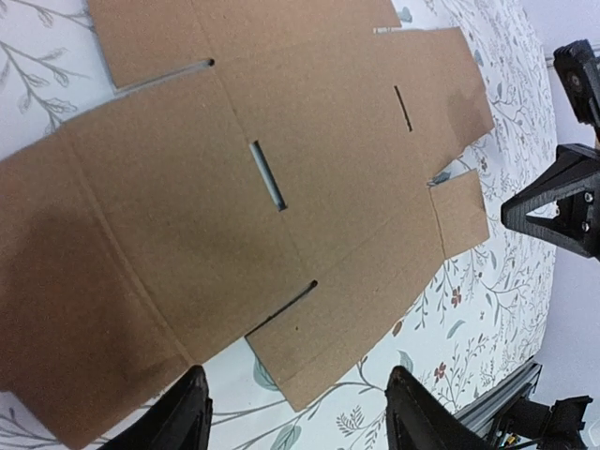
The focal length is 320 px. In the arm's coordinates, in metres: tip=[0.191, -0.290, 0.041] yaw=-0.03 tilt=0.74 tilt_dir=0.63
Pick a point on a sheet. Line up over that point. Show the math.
Sheet: pixel (234, 187)
Where the gripper would land: (243, 346)
Offset right in the picture ≈ -0.003 m
Offset up in the picture ≈ 0.065 m
Picture right, in the arm's axes = (cos(yaw), sin(yaw)) = (cos(-0.03), sin(-0.03)) = (1.000, -0.030)
Picture up, in the arm's axes = (-sin(yaw), cos(yaw)) = (0.030, 1.000)
Move = offset right × picture right + offset up × picture up = -0.003 × (1.000, -0.030) + 0.065 × (0.030, 1.000) = (-0.001, 0.065) m
Target = tip + move = (0.191, -0.290) + (-0.001, 0.065) = (0.190, -0.225) m
Length of the move = √((-0.001)² + 0.065²) = 0.065 m
Lined up before the move (within 0.02 m)? 0.065 ≥ 0.02, so no
